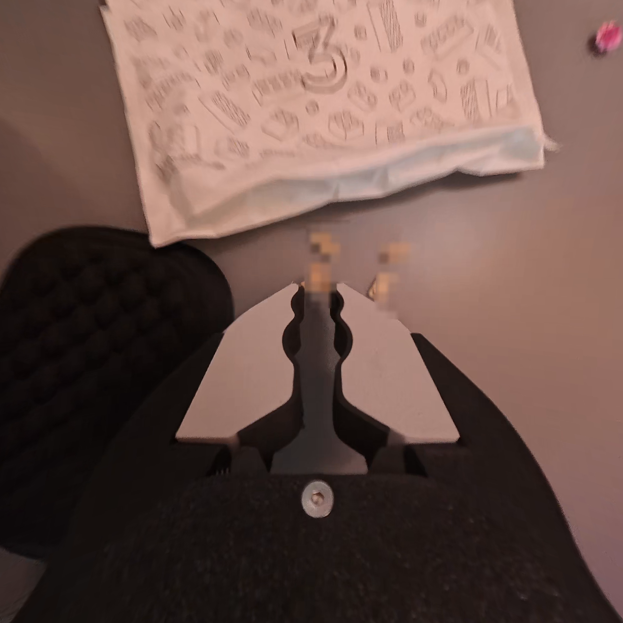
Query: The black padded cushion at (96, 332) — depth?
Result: 149 millimetres
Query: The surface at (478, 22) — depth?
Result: 155 millimetres
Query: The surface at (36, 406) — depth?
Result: 149 millimetres
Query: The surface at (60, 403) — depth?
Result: 148 millimetres
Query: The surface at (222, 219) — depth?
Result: 140 millimetres
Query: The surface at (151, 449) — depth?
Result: 62 millimetres
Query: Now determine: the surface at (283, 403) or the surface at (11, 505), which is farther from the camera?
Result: the surface at (11, 505)
